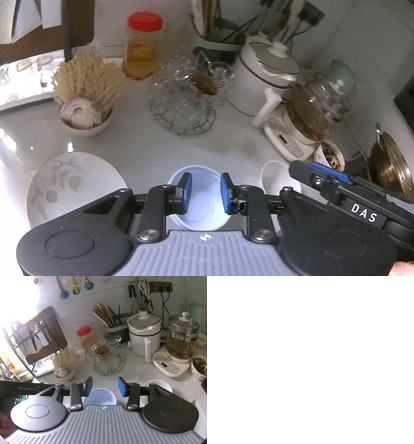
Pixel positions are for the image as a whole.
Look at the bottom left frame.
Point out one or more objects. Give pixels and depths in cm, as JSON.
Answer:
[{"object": "blue bowl", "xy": [99, 396], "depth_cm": 36.7}]

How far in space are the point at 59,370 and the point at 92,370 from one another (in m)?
0.17

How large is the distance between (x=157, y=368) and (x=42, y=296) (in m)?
0.77

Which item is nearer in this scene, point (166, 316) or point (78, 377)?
point (78, 377)

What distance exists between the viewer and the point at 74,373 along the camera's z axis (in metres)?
0.47

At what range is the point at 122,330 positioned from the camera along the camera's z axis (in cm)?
53.9

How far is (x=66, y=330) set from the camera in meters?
0.58

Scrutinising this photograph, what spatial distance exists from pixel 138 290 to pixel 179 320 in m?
0.28

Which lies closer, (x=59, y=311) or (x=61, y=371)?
(x=61, y=371)

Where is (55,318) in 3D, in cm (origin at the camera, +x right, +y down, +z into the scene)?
(-30.8, -23.0, 50.3)

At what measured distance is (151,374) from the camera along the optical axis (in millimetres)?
380

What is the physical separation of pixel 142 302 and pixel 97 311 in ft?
0.91

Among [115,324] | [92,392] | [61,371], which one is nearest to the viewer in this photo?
[92,392]

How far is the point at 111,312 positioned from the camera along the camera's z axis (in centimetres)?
53.6

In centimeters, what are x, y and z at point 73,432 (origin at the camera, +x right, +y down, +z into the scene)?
(-1.5, 3.8, 3.3)

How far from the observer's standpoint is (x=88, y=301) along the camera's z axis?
19.79 inches

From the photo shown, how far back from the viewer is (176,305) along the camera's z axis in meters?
0.57

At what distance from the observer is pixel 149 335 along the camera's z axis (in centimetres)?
37.9
